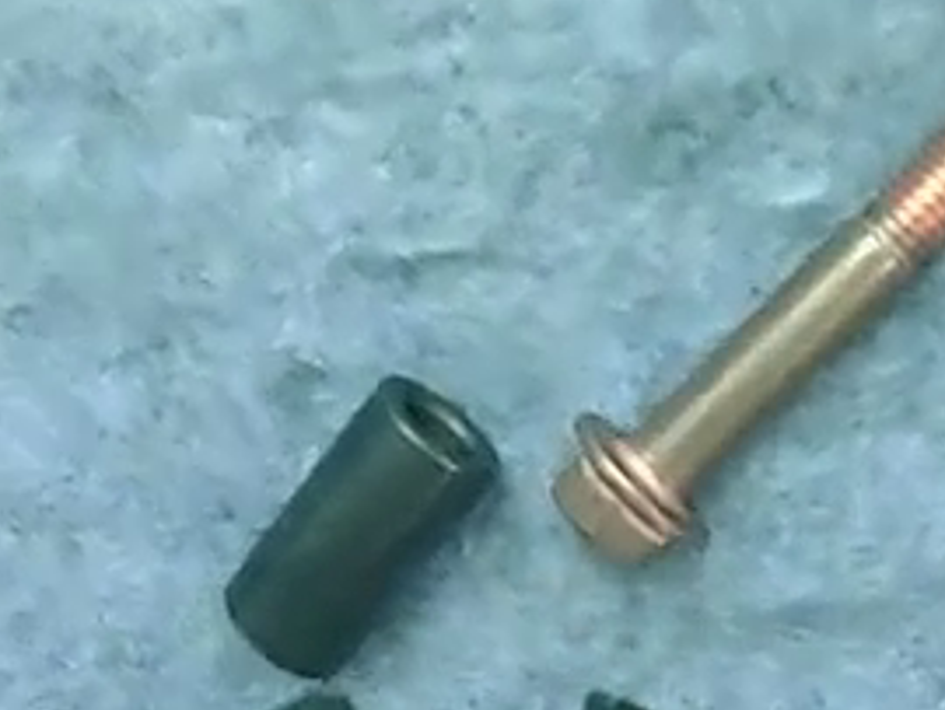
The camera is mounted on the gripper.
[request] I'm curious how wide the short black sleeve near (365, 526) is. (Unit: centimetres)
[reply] roughly 1.6 centimetres
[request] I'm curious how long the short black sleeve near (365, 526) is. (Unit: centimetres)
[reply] I'd say 3.8 centimetres.
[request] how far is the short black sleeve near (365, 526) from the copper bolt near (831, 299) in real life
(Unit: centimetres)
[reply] About 5.8 centimetres apart.
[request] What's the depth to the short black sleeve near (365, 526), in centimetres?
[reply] Maybe 18.2 centimetres.
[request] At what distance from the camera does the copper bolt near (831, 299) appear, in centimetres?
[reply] About 16.9 centimetres from the camera.
